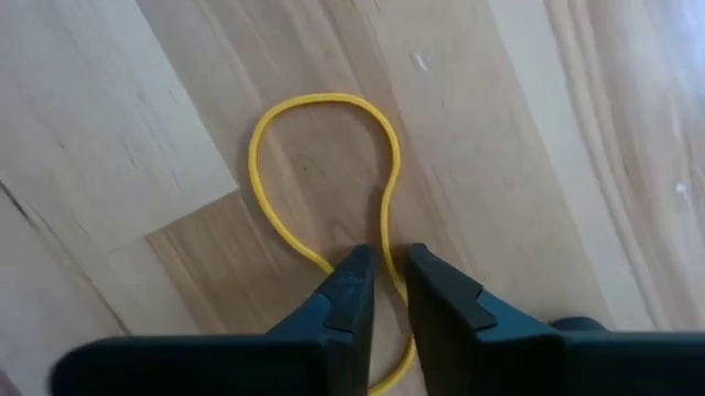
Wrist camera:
How far is the point at (681, 166) from where the picture was taken?
Options: 54.7 centimetres | 25.0 centimetres | 11.5 centimetres
11.5 centimetres
What distance is the point at (221, 213) from the camera at?
Options: 5.0 centimetres | 10.2 centimetres
10.2 centimetres
Checking: how far is the point at (563, 94) from my camera right now?
Options: 10.7 centimetres | 22.6 centimetres | 100.1 centimetres | 47.5 centimetres
10.7 centimetres
depth from camera for the point at (137, 253)
Options: 26.1 centimetres | 6.3 centimetres | 16.3 centimetres | 10.1 centimetres
10.1 centimetres
Need depth of the point at (574, 83) from the camera.
Options: 10.7 centimetres | 23.3 centimetres
10.7 centimetres
Give me the depth of the point at (649, 106).
Options: 11.0 centimetres | 38.0 centimetres | 70.6 centimetres | 20.5 centimetres
11.0 centimetres
